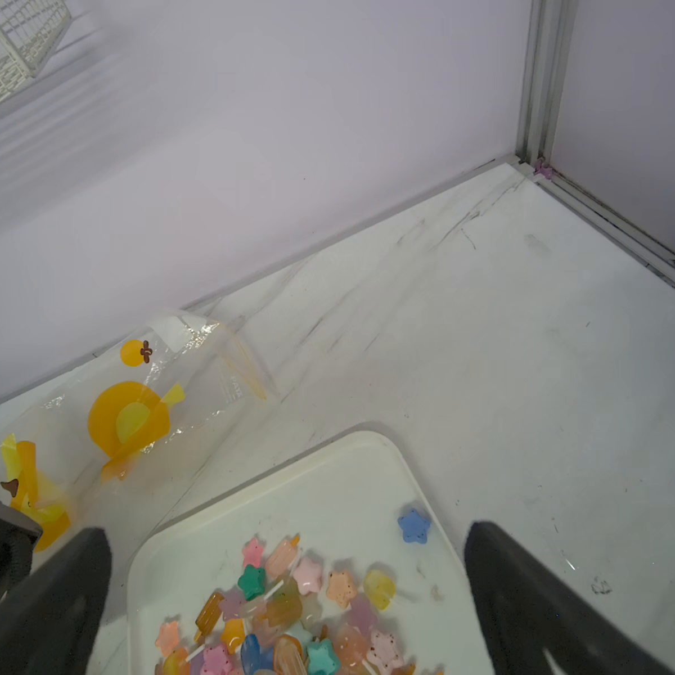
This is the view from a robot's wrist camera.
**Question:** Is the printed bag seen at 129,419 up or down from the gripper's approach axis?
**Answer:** down

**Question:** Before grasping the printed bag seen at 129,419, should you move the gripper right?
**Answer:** no

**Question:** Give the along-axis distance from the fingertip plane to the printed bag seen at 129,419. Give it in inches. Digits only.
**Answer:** 10.3

